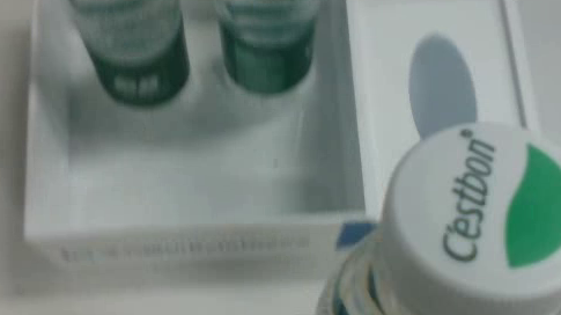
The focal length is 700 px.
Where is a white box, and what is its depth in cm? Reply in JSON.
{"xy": [219, 174], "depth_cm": 48.7}
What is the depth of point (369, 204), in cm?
40.7
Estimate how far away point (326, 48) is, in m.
0.510
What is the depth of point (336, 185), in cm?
48.7
